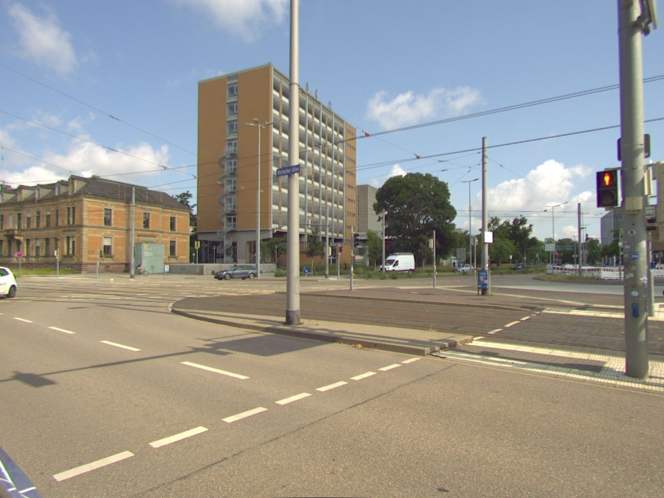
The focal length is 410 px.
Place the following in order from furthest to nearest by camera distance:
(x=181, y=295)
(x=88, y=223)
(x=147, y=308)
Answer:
(x=88, y=223) > (x=181, y=295) > (x=147, y=308)

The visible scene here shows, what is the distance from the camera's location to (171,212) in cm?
6929

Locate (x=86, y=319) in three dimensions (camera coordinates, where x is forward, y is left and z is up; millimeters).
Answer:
(11497, 6915, -1922)

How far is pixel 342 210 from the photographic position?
9.30 m

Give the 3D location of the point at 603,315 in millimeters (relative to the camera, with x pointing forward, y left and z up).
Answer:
(13302, -8566, -2040)

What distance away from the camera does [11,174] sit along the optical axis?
18959mm

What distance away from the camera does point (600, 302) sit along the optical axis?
16.0 m

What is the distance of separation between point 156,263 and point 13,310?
4377 cm

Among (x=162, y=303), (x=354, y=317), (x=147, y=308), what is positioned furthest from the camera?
(x=162, y=303)

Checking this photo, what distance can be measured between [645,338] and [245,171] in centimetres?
7519

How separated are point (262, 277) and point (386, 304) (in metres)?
22.0

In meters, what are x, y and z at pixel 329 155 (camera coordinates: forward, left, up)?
(9.23, 0.06, 2.03)

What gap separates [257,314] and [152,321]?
3.18 m

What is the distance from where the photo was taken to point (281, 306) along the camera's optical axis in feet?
51.2

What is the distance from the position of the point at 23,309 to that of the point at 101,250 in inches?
1926

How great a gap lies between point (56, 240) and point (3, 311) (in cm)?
5547

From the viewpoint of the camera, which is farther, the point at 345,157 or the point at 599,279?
the point at 599,279

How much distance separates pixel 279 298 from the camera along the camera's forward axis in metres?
18.9

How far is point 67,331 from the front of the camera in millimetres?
9340

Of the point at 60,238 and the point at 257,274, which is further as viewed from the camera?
the point at 60,238

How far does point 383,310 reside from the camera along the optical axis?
47.8ft

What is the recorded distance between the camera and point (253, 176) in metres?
78.1

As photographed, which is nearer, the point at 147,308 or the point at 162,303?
the point at 147,308
